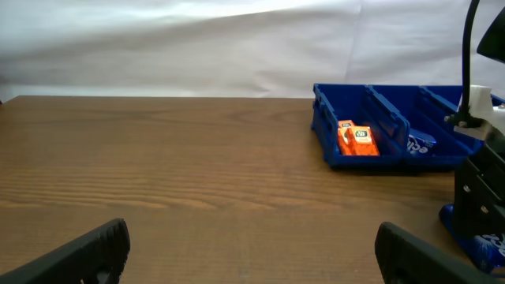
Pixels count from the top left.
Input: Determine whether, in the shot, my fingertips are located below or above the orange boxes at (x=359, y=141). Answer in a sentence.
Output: In the shot, the fingertips are below the orange boxes at (x=359, y=141).
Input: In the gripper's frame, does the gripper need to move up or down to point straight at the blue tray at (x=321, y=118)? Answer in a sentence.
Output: It's down.
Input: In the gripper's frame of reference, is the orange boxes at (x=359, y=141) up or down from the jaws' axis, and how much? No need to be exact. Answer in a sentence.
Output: Shift 96 mm down.
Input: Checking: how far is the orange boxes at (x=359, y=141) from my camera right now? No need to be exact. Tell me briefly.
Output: Around 384 mm.
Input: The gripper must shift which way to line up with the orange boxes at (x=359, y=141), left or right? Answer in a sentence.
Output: Pretty sure it's right.
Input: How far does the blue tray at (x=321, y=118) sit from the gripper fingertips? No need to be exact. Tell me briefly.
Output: About 351 mm.
